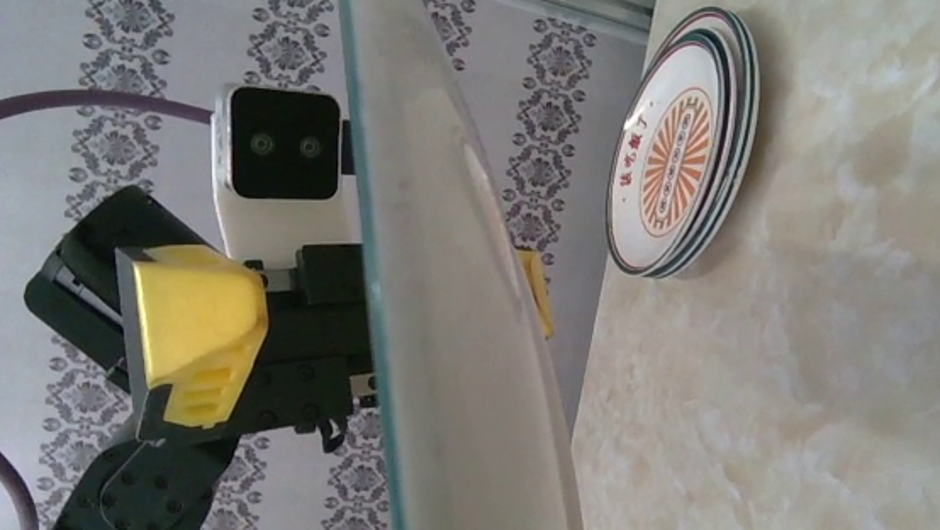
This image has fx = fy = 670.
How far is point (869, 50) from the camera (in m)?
0.35
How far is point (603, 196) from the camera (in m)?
0.74
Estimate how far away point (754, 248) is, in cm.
43.2
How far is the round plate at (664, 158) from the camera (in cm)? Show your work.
Real span ~ 17.8 cm
Edges: (627, 271), (705, 36)
Apparent span = sqrt((705 - 627)**2 + (271 - 36)**2) = 248 px
Distance = focal length * real span / apparent span = 670 * 17.8 / 248 = 48.1 cm
